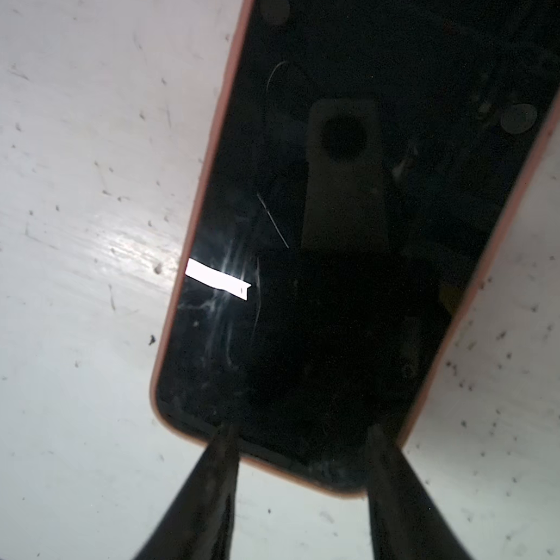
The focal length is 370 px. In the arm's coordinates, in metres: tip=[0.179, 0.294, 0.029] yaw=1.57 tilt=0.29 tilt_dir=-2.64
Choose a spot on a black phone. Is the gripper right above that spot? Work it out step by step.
Black phone: at (410, 36)
Spot straight below the gripper: (305, 404)
Error right in the picture: about 0.025 m
Error up in the picture: about 0.093 m
Picture right, in the arm's axes = (cos(yaw), sin(yaw)) = (cos(1.57), sin(1.57)) = (0.001, 1.000)
Picture up, in the arm's axes = (-sin(yaw), cos(yaw)) = (-1.000, 0.001)
Move = error right * picture right + error up * picture up = 0.025 * (0.001, 1.000) + 0.093 * (-1.000, 0.001) = (-0.093, 0.025) m
Goal = tip + move = (0.179, 0.294) + (-0.093, 0.025) = (0.086, 0.319) m
Distance to move = sqrt((-0.093)^2 + 0.025^2) = 0.096 m
Lined up (within 0.02 m)? 0.096 >= 0.02, so no
